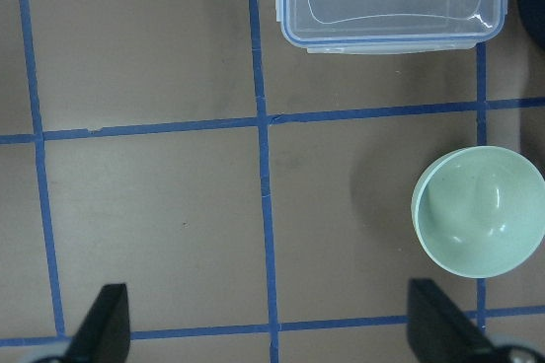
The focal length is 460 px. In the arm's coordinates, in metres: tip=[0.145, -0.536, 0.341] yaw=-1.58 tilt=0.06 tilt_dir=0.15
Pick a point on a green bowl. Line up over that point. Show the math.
Green bowl: at (478, 202)
Where the gripper would land: (246, 162)
Error right in the image ≈ 0.253 m
Error up in the image ≈ -0.049 m
Image right, in the arm's axes = (cos(yaw), sin(yaw)) = (cos(-1.58), sin(-1.58)) = (-0.009, -1.000)
Image up, in the arm's axes = (-sin(yaw), cos(yaw)) = (1.000, -0.009)
Move = error right × image right + error up × image up = 0.253 × (-0.009, -1.000) + (-0.049) × (1.000, -0.009) = (-0.051, -0.253) m
Target = tip + move = (0.145, -0.536) + (-0.051, -0.253) = (0.094, -0.789) m
Distance to move = √((-0.051)² + (-0.253)²) = 0.258 m
Lined up already (within 0.02 m)? 0.258 ≥ 0.02, so no
